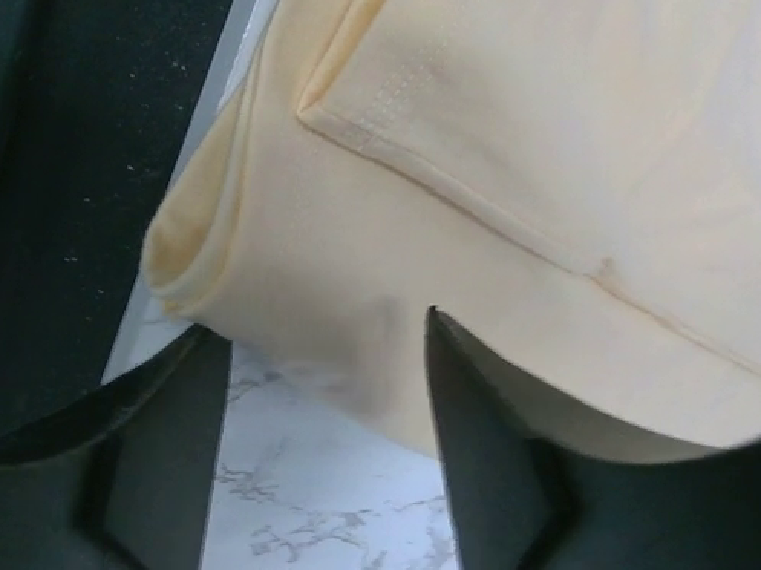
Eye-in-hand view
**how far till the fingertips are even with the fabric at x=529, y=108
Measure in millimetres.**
58 millimetres from the fingertips.

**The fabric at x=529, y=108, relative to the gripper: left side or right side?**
Easy: right.

